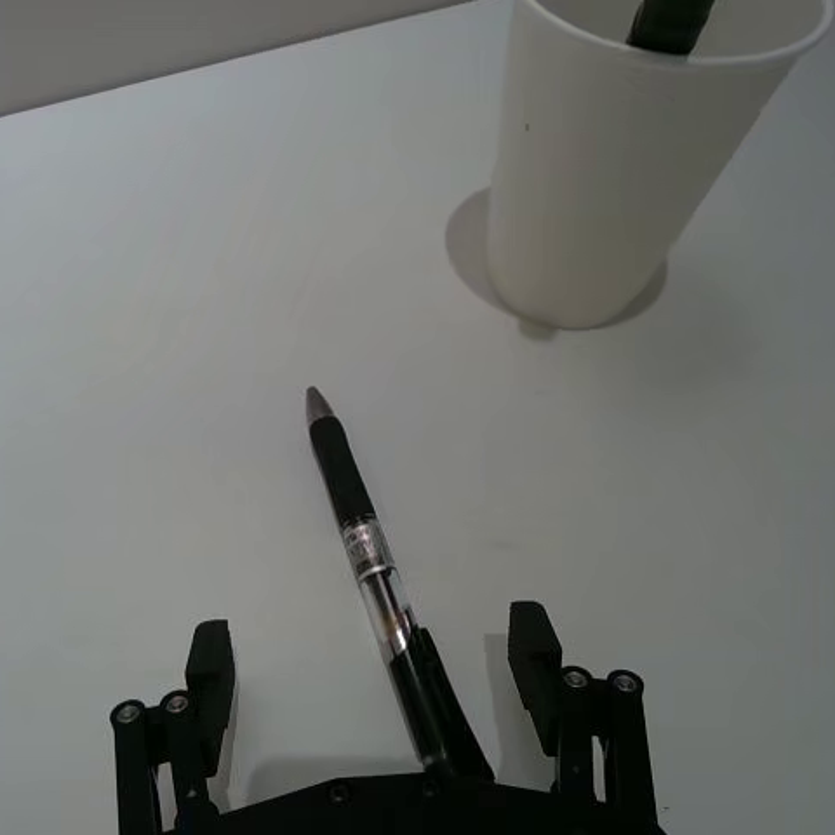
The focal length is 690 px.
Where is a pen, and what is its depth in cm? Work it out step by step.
Pixel: (665, 33)
Opposite edges: (632, 27), (701, 27)
Span in pixels = 701 - 632 = 69 px
Physical span ~ 1.6 cm
Depth = focal length * physical span / span in pixels = 690 * 1.6 / 69 = 16.0 cm
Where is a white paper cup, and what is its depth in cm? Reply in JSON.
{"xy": [620, 134], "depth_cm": 18.6}
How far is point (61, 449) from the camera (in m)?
0.224
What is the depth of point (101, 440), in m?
0.227
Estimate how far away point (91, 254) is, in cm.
27.7
